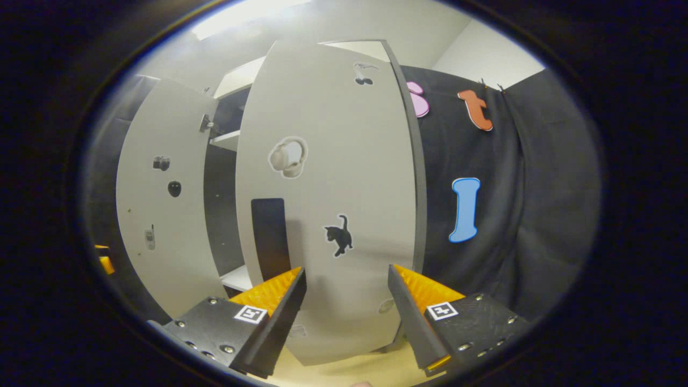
The spot at (224, 198) is how far from the camera? Measure in centimeters.
=> 41.6cm.
How far would I have to move to get from the spot at (400, 284) to the spot at (410, 300) in a straight line? Measure in centimeters.
=> 2.5cm.
What's the distance from my viewpoint to the spot at (235, 219)? Measure in centimeters.
=> 46.2cm.
How far back from the lens is the spot at (485, 189)? Measure in centimeters.
=> 57.9cm.
how far is the spot at (235, 219) from the spot at (485, 189) in real life
Measure in centimeters.
=> 98.2cm.
Measure the spot at (451, 198) to the spot at (224, 198), straight line. Measure in centimeters.
=> 80.7cm.
How far away from the viewer does the spot at (410, 300) sit? Measure in centimeters.
=> 8.3cm.
Find the difference in distance from the camera, the spot at (451, 198) versus the spot at (408, 300). Measure in centimeters.
=> 51.8cm.
